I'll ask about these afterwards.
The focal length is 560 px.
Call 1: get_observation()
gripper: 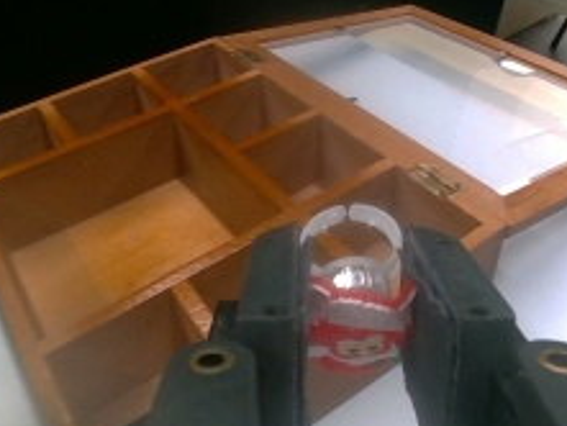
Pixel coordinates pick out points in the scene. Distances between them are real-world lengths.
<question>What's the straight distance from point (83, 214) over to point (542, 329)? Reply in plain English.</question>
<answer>Looks like 261 mm.</answer>
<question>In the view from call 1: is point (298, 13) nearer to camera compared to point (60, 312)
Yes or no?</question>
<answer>No</answer>
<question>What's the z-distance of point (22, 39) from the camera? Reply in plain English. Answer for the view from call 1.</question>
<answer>It's about 868 mm away.</answer>
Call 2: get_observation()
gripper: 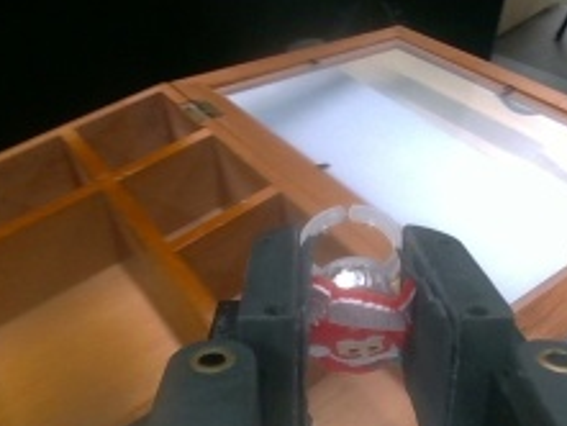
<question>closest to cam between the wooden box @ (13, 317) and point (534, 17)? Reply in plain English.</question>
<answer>Pretty sure it's the wooden box @ (13, 317).</answer>
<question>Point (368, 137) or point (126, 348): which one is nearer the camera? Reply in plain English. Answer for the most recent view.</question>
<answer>Point (126, 348) is the nearer one.</answer>
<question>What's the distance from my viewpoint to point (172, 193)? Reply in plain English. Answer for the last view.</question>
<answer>302 mm from the camera.</answer>
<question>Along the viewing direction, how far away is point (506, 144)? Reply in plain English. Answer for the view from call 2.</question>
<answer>The camera is 324 mm from point (506, 144).</answer>
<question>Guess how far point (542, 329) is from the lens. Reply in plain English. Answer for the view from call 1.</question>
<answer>254 mm.</answer>
